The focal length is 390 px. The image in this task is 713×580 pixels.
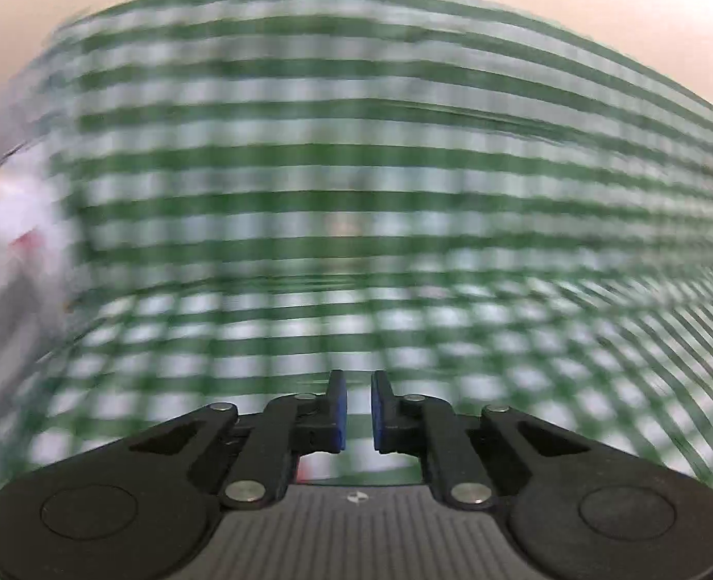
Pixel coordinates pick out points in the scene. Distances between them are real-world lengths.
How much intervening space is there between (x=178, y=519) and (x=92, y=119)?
51.2 centimetres

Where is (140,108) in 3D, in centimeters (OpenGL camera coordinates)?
(-26.9, 22.4, -38.1)

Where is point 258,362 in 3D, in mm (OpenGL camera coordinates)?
(-103, -76, -389)

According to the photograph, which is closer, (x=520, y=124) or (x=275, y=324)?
(x=275, y=324)

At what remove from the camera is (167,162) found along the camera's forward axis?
409 millimetres

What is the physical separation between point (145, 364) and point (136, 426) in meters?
0.084

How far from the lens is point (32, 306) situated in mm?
307

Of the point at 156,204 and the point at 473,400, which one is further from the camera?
the point at 156,204

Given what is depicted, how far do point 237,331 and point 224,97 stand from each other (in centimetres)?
28.2

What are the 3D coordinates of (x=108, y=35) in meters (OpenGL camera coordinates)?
(-0.334, 0.339, -0.347)

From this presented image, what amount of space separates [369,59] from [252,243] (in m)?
0.280

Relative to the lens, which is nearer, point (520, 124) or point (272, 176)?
point (272, 176)

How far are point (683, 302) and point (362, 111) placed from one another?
0.671 metres

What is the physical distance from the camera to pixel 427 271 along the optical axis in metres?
0.536

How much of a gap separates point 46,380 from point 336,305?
362 mm

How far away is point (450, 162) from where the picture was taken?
0.486m

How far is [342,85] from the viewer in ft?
1.395

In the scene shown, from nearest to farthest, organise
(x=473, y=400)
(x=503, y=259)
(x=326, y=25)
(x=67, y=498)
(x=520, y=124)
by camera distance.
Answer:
(x=67, y=498) < (x=473, y=400) < (x=326, y=25) < (x=520, y=124) < (x=503, y=259)

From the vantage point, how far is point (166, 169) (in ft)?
1.347

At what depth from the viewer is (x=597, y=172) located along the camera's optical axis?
519mm

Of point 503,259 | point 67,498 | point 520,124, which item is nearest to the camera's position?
point 67,498

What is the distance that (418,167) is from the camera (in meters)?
0.479

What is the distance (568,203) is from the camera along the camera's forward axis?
52.9 centimetres
